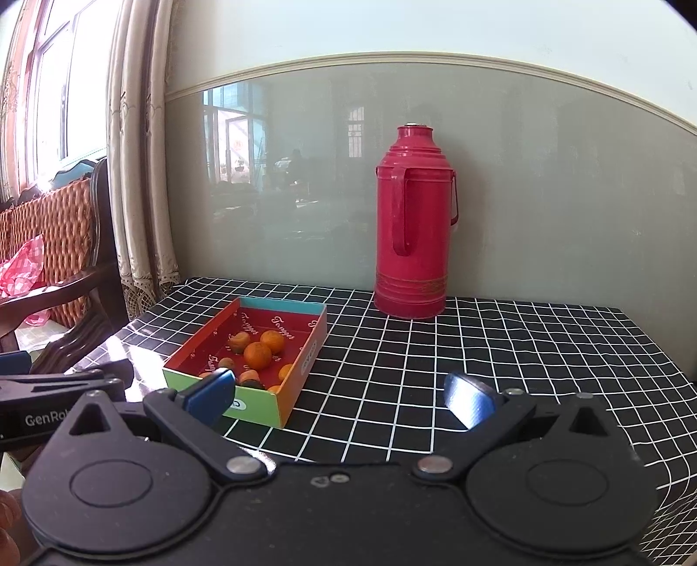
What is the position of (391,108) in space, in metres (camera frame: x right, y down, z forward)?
(0.109, -0.403, 0.603)

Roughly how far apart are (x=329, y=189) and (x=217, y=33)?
567 millimetres

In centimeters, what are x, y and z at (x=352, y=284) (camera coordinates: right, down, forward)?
(2.8, -3.0, 76.4)

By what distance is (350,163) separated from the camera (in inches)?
26.34

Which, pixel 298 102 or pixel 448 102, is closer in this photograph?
pixel 448 102

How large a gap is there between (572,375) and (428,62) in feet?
2.17

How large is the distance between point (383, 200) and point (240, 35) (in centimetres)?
60.4

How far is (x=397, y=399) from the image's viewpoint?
1.309 feet

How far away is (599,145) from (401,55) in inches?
19.32

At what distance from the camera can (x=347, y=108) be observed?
625 millimetres

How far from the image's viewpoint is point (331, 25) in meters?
0.55

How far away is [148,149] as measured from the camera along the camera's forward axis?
660 millimetres

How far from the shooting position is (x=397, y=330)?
0.57 m

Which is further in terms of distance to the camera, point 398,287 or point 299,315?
point 398,287

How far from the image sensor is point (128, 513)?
0.04m

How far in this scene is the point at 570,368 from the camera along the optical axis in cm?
41.9
